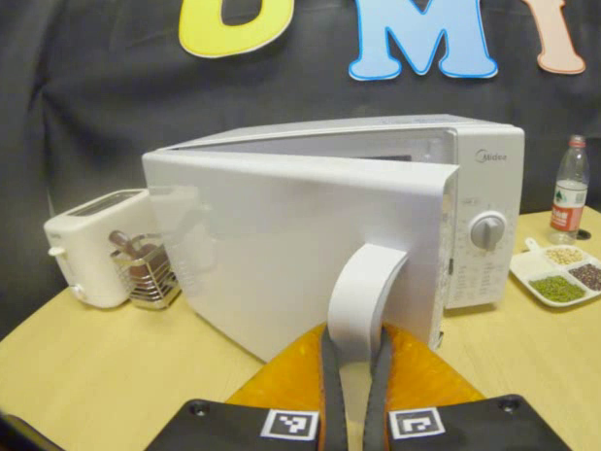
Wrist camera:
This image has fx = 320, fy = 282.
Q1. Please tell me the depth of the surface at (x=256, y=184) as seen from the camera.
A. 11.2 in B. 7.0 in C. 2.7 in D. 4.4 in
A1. B

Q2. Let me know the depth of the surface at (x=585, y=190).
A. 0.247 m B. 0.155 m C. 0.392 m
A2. C

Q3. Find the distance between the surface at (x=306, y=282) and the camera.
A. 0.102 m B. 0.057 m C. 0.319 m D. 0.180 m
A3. D

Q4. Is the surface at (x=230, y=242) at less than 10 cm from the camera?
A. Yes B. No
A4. B

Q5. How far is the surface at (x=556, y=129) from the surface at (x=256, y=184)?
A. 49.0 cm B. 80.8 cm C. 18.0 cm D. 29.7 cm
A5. B

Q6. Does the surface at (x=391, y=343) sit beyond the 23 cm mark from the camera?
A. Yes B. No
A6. B

